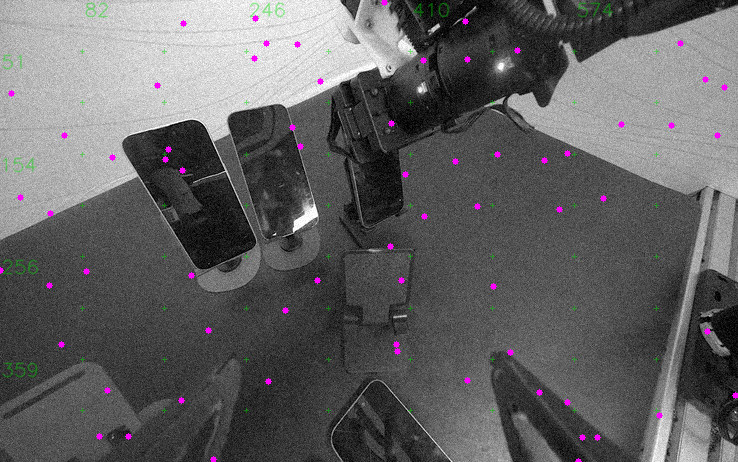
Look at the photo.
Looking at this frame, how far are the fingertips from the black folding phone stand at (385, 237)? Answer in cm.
29.1 centimeters

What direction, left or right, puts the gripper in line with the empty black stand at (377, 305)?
right

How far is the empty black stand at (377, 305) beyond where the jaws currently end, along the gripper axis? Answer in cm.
13.9 centimeters

